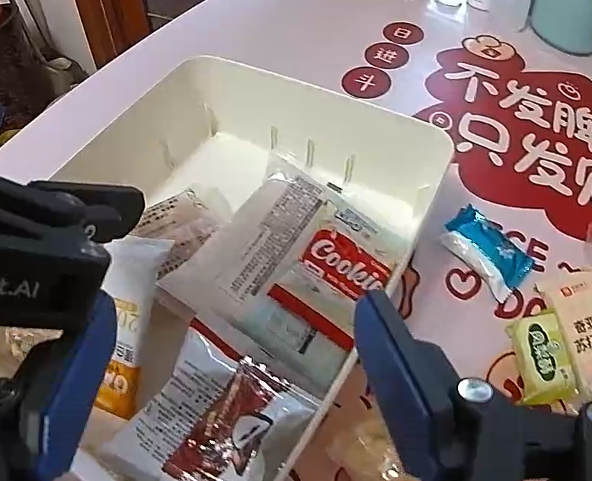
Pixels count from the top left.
**what is distance of point 558,338 to the camera**
roughly 303 millimeters

**Where along the depth axis is point 123,328, counting from the camera?**
roughly 275 millimeters

**Tell me how far it is between point 265,228 and point 123,328.**
roughly 112 millimeters

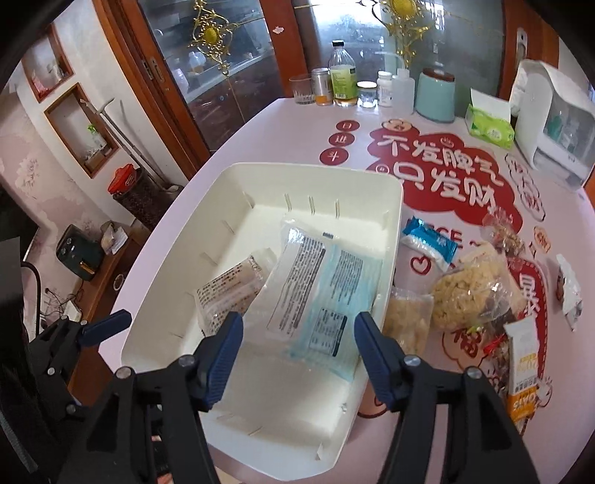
**what is distance of point 264,392 to the camera**
roughly 221 millimeters

**Where along the depth axis is point 243,298, counting from the camera?**
roughly 241 millimeters

**Tell me how far it is between point 481,281 and point 264,392.**
roughly 265 millimeters

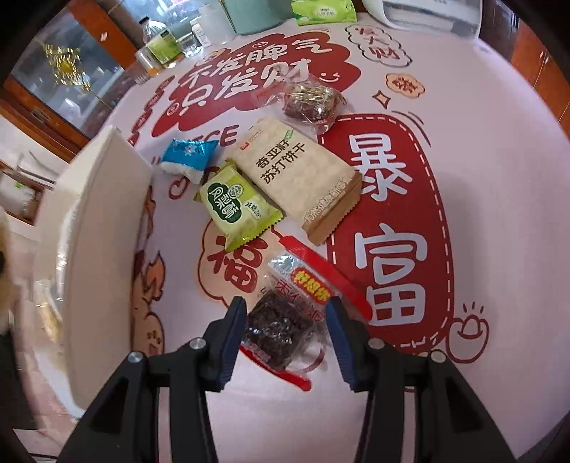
**what is distance of point 183,155 to the camera**
roughly 193 millimeters

**Where along the depth axis is point 200,157, counting from the camera?**
roughly 192 millimeters

**Tell me how far it is between point 187,212 and point 344,126.**
roughly 169 millimeters

